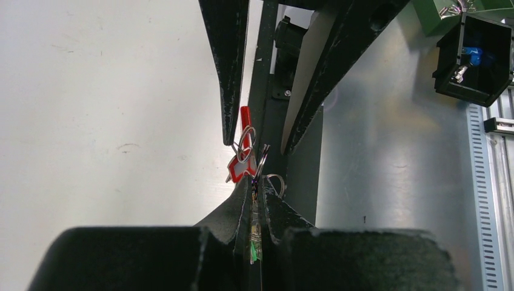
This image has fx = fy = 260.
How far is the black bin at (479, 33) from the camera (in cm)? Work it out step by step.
True size ≈ 18.7 cm
Opposite edges: (464, 99), (486, 20)
Size in the image = √((486 - 464)² + (99 - 20)²) = 82 px
Depth = focal length · true size / size in the image = 260 · 18.7 / 82 = 59.3 cm
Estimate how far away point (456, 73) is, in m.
0.609
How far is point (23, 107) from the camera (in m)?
0.545
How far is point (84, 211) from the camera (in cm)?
49.8
